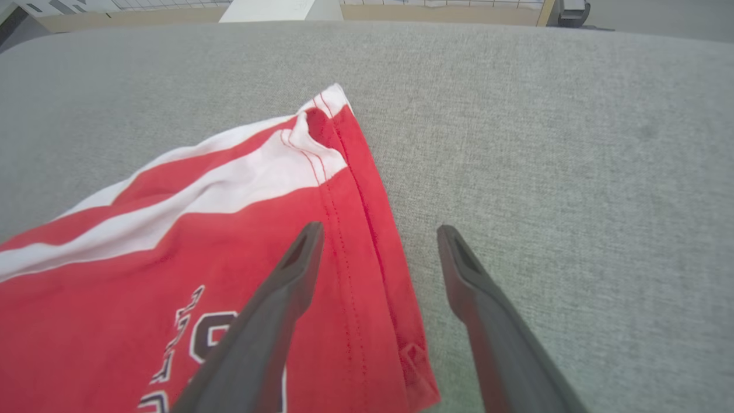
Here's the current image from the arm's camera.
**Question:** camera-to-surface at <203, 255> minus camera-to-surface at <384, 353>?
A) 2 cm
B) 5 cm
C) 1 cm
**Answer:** A) 2 cm

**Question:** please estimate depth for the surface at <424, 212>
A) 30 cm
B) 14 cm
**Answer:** B) 14 cm

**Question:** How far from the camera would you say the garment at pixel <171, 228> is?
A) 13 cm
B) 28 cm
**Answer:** A) 13 cm

